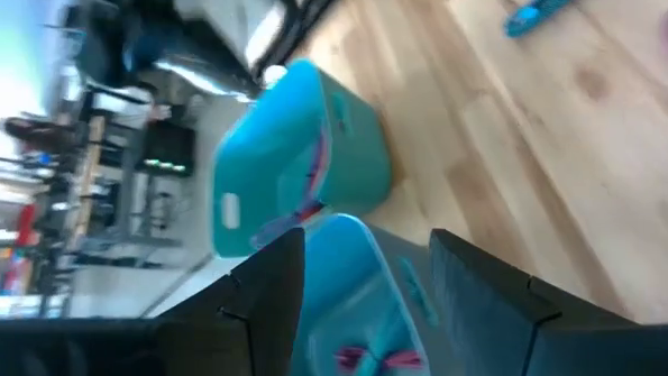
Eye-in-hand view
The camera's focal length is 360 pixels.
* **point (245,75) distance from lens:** 24.7 in
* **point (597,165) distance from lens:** 11.1 in
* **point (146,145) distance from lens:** 133.4 in
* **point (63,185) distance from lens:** 133.6 in
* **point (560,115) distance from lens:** 12.2 in
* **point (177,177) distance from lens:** 143.2 in
